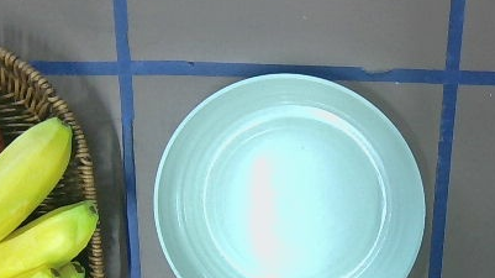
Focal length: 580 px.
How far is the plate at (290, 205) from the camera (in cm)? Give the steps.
Physical size ≈ 19.5 cm
Opposite edges: (154, 206), (424, 206)
Size in the image = 424 - 154 = 270 px
Depth = focal length * physical size / size in the image = 580 * 19.5 / 270 = 41.9 cm
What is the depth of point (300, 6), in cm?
40.6
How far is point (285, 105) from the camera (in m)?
0.412
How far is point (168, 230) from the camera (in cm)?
42.7
